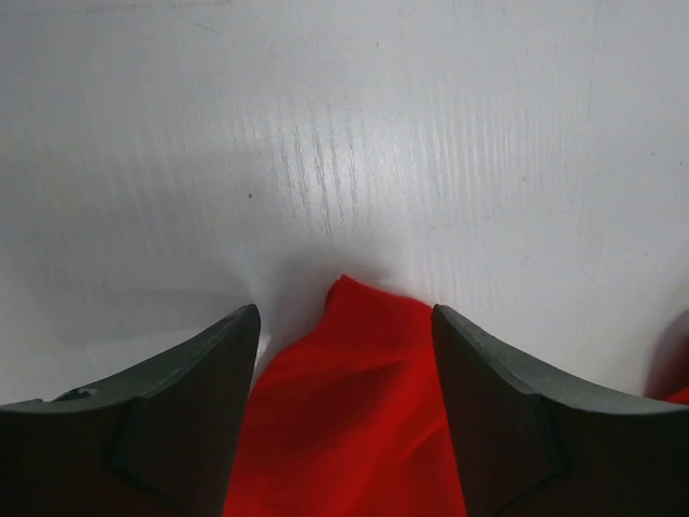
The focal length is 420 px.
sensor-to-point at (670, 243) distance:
9.1 in
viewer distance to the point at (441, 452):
7.3 in
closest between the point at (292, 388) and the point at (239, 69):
The point at (239, 69)
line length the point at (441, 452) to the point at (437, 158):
4.9 in
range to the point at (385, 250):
6.4 in
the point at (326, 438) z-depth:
6.2 in
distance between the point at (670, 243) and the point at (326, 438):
8.5 in
